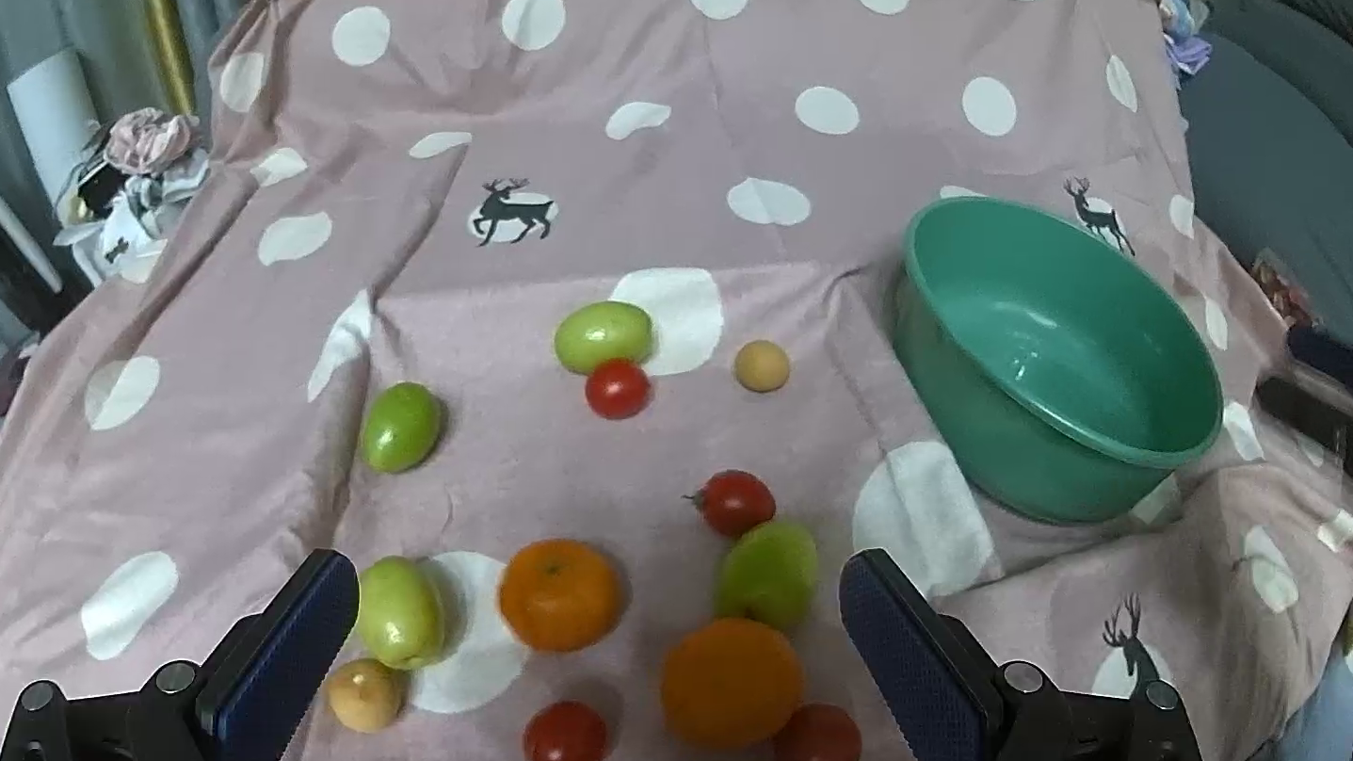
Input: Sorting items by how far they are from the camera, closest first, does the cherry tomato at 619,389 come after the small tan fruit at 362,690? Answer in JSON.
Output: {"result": "yes"}
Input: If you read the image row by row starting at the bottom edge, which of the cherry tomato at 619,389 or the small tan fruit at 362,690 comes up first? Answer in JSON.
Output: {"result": "the small tan fruit"}
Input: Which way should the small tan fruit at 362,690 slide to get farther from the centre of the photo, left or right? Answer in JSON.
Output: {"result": "left"}
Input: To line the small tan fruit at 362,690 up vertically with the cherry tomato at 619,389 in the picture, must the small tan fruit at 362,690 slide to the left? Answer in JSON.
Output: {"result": "no"}
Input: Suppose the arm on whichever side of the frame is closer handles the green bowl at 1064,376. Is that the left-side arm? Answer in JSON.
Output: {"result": "no"}
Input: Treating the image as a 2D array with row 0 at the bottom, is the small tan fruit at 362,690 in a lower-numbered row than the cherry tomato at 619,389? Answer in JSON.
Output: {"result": "yes"}
